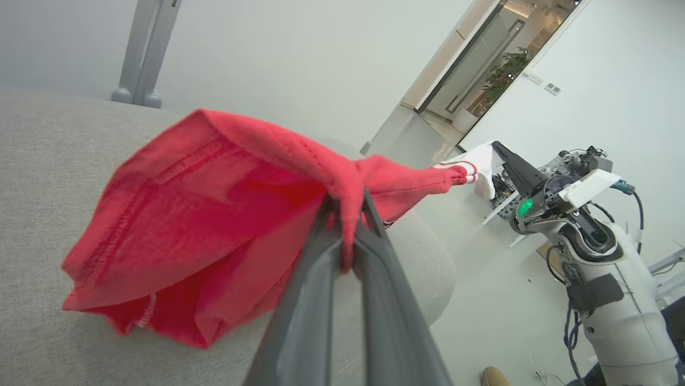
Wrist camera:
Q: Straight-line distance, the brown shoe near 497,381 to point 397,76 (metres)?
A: 1.271
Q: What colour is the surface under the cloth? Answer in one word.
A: Grey
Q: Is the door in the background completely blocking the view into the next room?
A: No, the next room can be seen through the opening.
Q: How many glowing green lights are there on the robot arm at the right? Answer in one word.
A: One
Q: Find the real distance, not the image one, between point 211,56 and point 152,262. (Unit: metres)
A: 0.754
